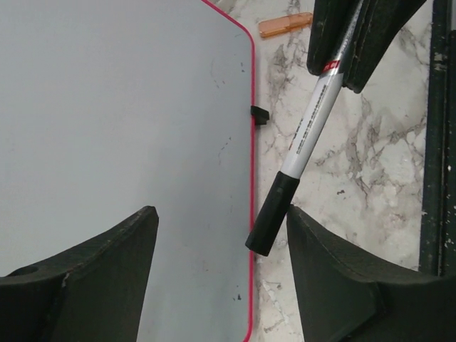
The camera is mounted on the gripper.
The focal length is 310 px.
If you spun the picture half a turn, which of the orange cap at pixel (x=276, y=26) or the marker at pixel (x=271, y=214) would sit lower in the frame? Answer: the orange cap
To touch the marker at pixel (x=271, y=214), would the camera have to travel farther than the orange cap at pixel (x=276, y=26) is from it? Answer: no
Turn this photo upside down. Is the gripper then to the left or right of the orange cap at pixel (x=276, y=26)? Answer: right
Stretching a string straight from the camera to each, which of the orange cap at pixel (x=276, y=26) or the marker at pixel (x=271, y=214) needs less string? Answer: the marker
